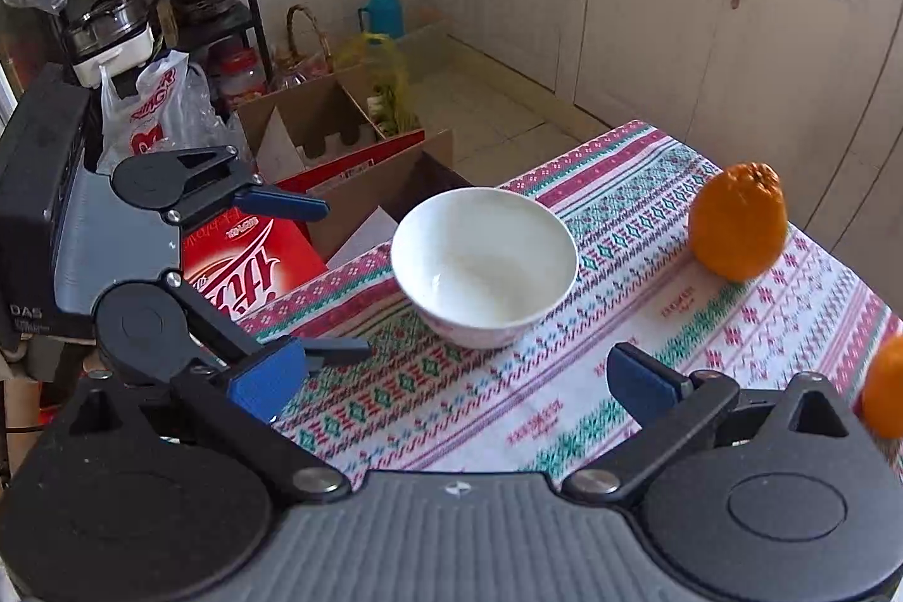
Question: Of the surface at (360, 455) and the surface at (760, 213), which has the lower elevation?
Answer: surface at (360, 455)

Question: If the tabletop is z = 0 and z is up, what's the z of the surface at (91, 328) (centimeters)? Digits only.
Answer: 13.8

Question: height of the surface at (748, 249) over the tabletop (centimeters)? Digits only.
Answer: 4.5

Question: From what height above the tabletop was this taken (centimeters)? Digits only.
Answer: 26.8

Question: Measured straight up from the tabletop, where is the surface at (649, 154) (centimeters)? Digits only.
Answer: 0.0

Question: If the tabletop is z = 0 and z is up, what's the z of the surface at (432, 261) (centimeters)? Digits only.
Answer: 2.8

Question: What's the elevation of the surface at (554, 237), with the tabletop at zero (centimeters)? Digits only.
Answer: 4.8

